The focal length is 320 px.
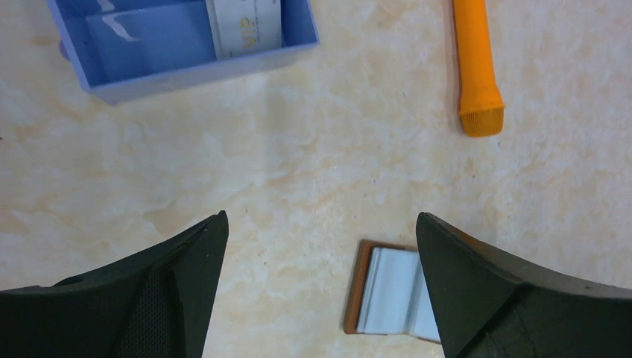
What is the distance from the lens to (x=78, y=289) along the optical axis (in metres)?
0.061

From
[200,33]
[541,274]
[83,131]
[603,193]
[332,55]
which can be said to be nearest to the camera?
[541,274]

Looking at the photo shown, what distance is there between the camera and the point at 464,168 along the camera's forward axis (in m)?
0.405

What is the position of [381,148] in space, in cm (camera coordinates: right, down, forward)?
(6.7, -3.5, 36.1)

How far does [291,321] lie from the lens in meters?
0.333

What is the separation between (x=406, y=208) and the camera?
37.7cm

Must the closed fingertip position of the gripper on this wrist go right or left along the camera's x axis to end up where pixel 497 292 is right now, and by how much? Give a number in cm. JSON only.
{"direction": "right", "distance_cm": 4.4}

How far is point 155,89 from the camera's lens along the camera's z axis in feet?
0.837

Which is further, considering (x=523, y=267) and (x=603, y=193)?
(x=603, y=193)

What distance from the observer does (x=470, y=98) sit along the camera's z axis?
0.366m

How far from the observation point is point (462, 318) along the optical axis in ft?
0.329

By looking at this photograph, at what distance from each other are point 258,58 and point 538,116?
16.09 inches

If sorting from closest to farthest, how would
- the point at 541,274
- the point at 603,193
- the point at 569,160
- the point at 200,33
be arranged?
the point at 541,274
the point at 200,33
the point at 569,160
the point at 603,193

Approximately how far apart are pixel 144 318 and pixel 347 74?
308mm

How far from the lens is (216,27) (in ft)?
0.843

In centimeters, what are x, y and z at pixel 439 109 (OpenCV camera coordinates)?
(14.2, -8.4, 38.7)

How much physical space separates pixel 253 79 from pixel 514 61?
13.80 inches

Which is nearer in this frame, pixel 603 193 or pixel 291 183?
pixel 291 183

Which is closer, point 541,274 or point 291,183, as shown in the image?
point 541,274

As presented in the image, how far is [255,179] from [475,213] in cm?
28.7

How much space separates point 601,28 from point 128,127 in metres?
0.656

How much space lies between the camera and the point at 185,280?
0.102 metres

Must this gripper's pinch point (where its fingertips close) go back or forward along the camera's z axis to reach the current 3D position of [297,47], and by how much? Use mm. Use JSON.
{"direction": "forward", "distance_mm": 98}

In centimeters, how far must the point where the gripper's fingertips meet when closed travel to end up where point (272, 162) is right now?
17.9

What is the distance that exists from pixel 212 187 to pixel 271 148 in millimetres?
67

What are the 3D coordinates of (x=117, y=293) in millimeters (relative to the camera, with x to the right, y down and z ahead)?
(-44, 25, 69)

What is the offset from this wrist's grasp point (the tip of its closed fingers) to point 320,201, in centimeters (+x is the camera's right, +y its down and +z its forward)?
(-0.1, 0.4, 18.9)
